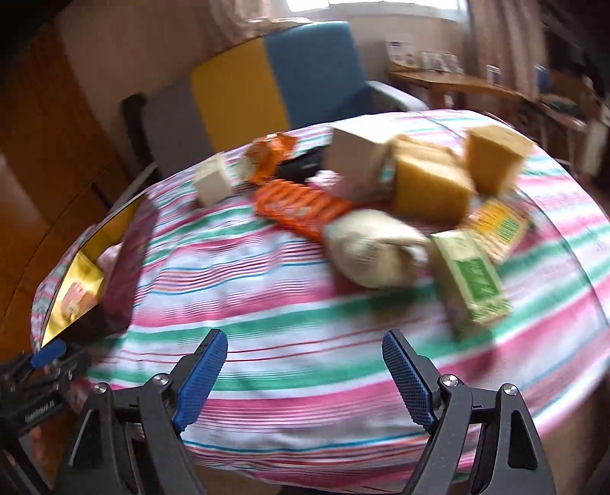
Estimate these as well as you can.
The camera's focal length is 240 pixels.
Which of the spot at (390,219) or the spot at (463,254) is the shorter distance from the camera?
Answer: spot at (463,254)
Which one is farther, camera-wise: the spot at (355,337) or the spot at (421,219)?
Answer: spot at (421,219)
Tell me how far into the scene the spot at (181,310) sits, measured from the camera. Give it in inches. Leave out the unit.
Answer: 8.3
